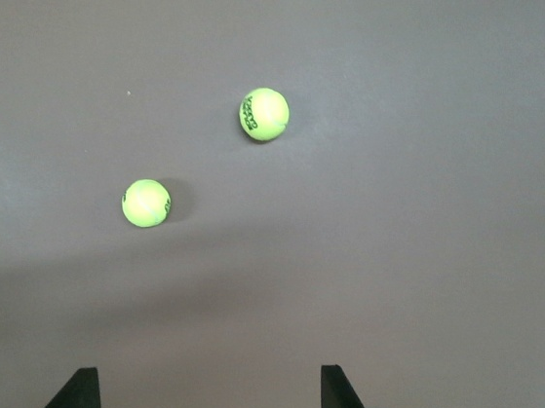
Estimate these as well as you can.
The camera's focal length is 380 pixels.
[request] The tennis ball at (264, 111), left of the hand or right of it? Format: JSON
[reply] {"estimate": "right"}
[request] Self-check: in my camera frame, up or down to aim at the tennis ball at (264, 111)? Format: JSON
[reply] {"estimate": "up"}
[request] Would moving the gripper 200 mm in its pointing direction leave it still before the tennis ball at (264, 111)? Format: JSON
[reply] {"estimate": true}
